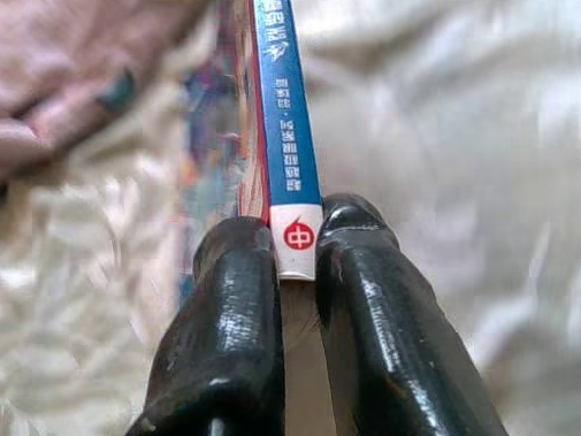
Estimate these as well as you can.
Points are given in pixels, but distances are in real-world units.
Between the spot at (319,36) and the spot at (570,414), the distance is 0.229 m.
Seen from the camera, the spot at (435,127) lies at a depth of 0.208 m.
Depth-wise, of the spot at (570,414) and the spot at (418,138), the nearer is the spot at (570,414).
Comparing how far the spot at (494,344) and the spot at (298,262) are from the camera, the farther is the spot at (494,344).
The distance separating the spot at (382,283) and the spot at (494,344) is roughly 0.110 m.
